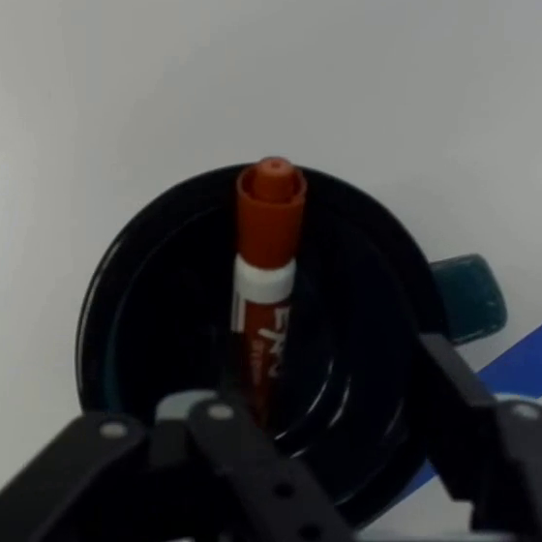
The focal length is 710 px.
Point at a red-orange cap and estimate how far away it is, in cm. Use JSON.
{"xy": [269, 181], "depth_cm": 17.8}
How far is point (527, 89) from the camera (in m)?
0.298
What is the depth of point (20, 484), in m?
0.105
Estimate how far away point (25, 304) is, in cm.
27.7
